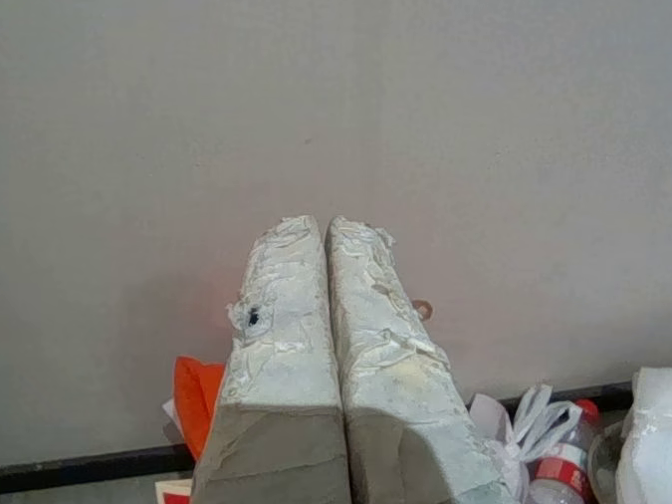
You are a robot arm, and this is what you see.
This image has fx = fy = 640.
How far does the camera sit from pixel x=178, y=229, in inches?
Approx. 23.6 in.
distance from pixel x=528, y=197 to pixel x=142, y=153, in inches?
Approx. 14.6 in.
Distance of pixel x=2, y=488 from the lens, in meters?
Approx. 0.793 m.
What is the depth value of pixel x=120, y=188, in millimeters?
Approx. 561 mm.
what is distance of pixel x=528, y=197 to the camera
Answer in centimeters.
Approx. 65.9 cm.
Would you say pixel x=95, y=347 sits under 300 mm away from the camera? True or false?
False.
